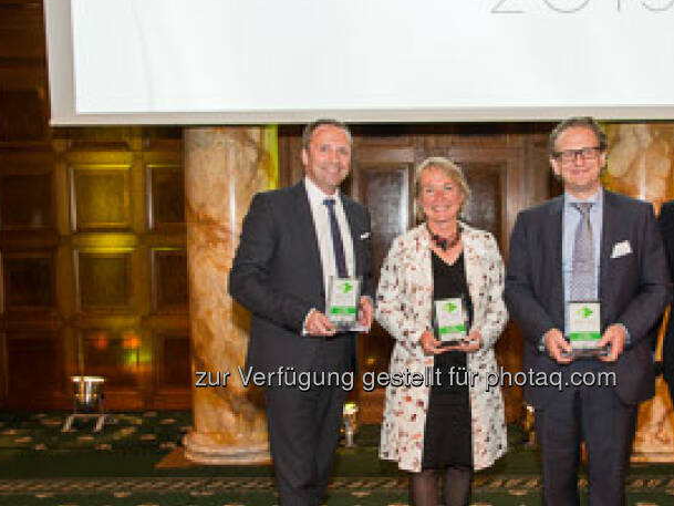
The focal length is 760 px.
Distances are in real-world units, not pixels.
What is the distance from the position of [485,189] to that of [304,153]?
8.91 feet

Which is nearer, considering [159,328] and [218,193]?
[218,193]

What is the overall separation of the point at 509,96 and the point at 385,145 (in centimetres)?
200

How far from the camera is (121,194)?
5.51 meters

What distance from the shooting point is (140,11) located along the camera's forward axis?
329 centimetres

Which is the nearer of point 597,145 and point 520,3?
point 597,145

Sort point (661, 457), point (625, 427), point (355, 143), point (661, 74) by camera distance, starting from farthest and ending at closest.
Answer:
point (355, 143)
point (661, 457)
point (661, 74)
point (625, 427)

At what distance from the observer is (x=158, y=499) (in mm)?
3703

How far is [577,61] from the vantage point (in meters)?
3.05

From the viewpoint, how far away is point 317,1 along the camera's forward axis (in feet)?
10.4

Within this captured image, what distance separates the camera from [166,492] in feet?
12.5

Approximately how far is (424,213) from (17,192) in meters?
3.95

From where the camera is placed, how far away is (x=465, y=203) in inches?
99.3

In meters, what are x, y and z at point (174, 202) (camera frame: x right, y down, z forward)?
(-1.12, -0.35, 5.44)

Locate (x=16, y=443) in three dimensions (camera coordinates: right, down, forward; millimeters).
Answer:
(-1942, 1165, 4799)

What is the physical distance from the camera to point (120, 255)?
553 cm

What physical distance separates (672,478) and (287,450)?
7.51 feet

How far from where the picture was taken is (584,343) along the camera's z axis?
2.13 meters

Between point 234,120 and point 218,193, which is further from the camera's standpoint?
point 218,193

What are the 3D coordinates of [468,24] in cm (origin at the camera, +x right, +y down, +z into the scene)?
(54, -92, 309)

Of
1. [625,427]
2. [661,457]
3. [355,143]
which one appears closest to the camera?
[625,427]

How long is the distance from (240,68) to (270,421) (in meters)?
1.56

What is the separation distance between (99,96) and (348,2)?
112cm
